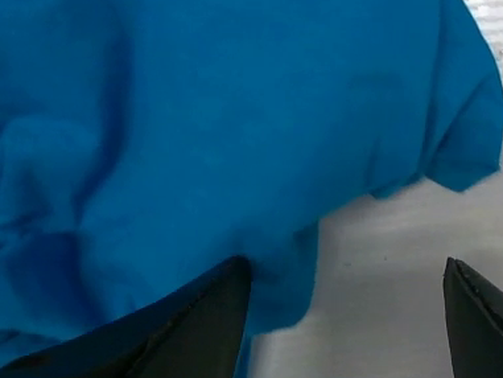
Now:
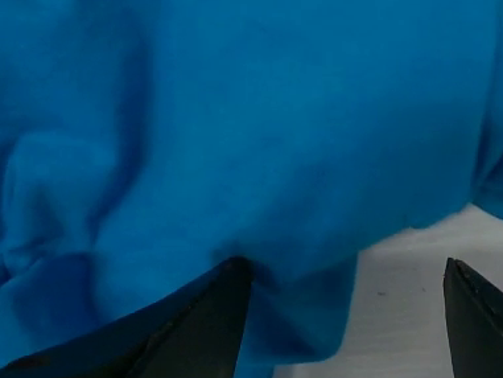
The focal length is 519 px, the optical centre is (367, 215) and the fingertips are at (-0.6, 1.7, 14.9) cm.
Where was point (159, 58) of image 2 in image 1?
[137, 47]
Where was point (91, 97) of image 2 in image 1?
[76, 83]
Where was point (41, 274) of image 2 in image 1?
[30, 247]
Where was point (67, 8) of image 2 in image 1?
[54, 1]
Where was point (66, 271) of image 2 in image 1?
[53, 247]
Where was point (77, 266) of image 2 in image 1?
[63, 243]
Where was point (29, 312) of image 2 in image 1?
[21, 280]
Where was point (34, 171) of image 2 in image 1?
[23, 152]
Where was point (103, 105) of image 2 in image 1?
[87, 90]
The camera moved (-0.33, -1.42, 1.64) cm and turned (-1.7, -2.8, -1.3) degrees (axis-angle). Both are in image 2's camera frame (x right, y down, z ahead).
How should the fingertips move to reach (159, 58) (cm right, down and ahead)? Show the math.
Match in image 1: (137, 47)
Lens distortion: small
Without the rotation = (137, 47) rotated by (1.7, 2.8, 1.3) degrees = (169, 29)
Disparity in y = 29 - 58 = -29 px
Pixels from centre = 29 - 215 = -186 px
Depth = (focal length · move down - pixels from centre · move ahead) / disparity = (519 · (-1.42) - (-186) · 1.64) / (-29) = (-736.98 - (-305.04)) / (-29) = -431.94 / (-29) = 14.9 cm
Right of the camera = (x - centre x) · depth / focal length = (159 - 367) · 14.9 / 519 = -6.0 cm
Down from the camera = (y - centre y) · depth / focal length = (58 - 215) · 14.9 / 519 = -4.5 cm
Offset = (right, down, depth) - fingertips = (-6.0, -4.5, 14.9) - (-0.6, 1.7, 14.9) = (-5.4, -6.2, 0.0) cm
If I closed now, would that point be between the fingertips? no
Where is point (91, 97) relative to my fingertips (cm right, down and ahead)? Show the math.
Match in image 1: (76, 83)
Lens distortion: small
Without the rotation = (76, 83) rotated by (1.7, 2.8, 1.3) degrees = (109, 64)
Disparity in y = 64 - 97 = -33 px
Pixels from centre = 64 - 215 = -151 px
Depth = (focal length · move down - pixels from centre · move ahead) / disparity = (519 · (-1.42) - (-151) · 1.64) / (-33) = (-736.98 - (-247.64)) / (-33) = -489.34 / (-33) = 14.8 cm
Right of the camera = (x - centre x) · depth / focal length = (91 - 367) · 14.8 / 519 = -7.9 cm
Down from the camera = (y - centre y) · depth / focal length = (97 - 215) · 14.8 / 519 = -3.4 cm
Offset = (right, down, depth) - fingertips = (-7.9, -3.4, 14.8) - (-0.6, 1.7, 14.9) = (-7.3, -5.1, -0.1) cm
If I closed now, would that point be between the fingertips? no
